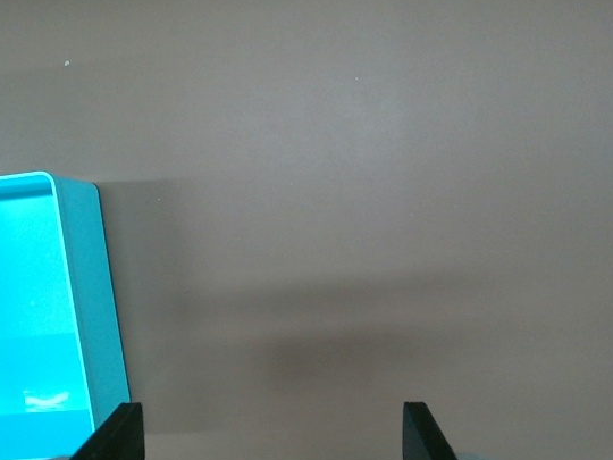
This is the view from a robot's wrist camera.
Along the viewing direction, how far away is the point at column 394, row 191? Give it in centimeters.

52.8 cm.

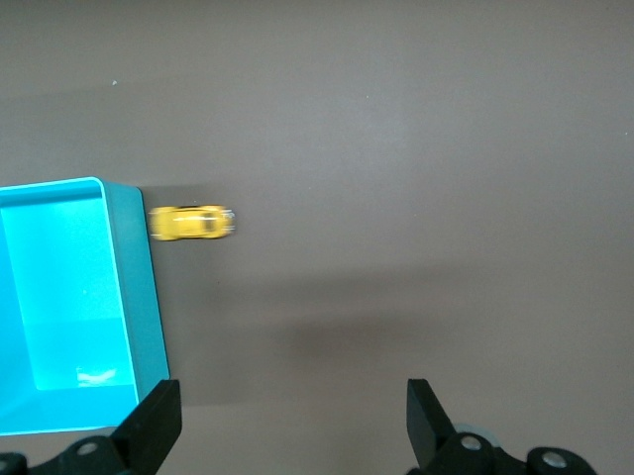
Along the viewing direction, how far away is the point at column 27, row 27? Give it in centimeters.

53.2 cm.

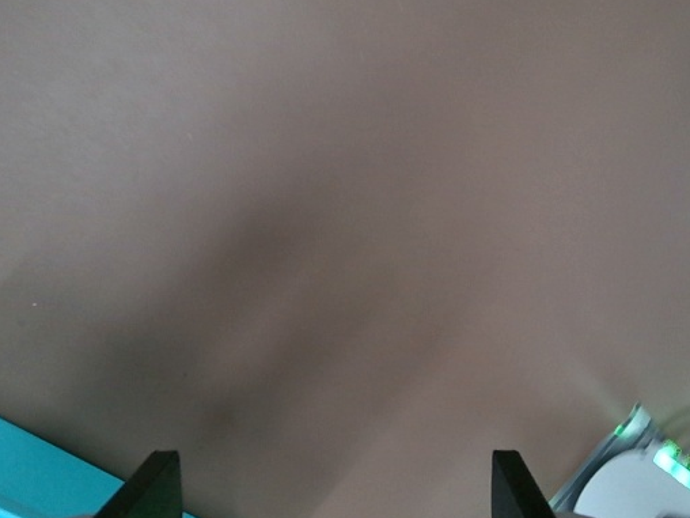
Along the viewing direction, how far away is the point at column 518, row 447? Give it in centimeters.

57.1 cm.

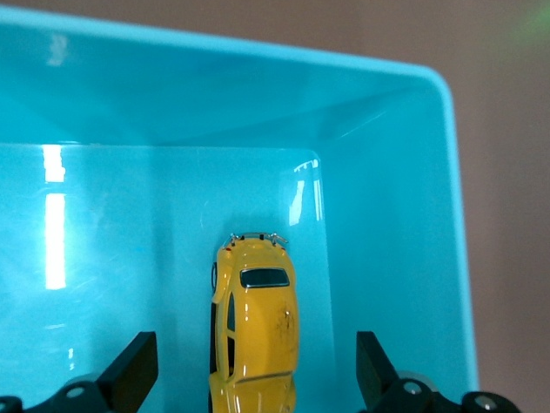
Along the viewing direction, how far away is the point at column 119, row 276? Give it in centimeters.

17.4 cm.

